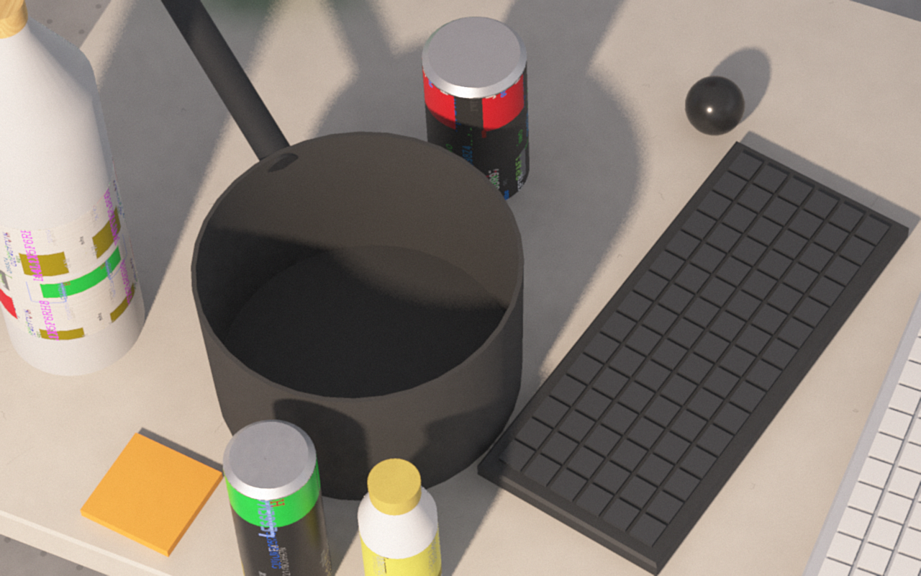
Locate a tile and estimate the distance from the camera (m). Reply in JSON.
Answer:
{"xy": [151, 495], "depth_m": 1.793}

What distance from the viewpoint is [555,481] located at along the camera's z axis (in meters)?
1.777

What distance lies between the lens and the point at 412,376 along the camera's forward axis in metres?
1.840

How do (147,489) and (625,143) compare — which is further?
(625,143)

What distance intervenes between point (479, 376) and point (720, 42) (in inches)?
14.87

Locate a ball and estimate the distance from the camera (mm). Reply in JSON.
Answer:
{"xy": [714, 105], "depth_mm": 1917}

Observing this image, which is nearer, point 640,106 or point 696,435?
point 696,435

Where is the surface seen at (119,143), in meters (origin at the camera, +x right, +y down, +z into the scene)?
(-0.228, -0.097, 1.961)

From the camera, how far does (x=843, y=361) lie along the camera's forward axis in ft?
6.038

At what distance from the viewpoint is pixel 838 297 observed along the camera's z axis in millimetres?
1851

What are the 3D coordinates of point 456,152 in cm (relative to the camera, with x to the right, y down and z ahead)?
(-0.3, -8.7, 187.1)

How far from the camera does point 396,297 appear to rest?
6.154ft

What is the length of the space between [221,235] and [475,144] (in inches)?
6.95

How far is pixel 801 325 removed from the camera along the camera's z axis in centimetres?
183.6

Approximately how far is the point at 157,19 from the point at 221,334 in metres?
0.282

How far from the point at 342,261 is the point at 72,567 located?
1.060m

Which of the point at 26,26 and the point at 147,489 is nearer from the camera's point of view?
the point at 26,26

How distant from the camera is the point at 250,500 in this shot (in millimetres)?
1650

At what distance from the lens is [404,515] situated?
166.8 centimetres
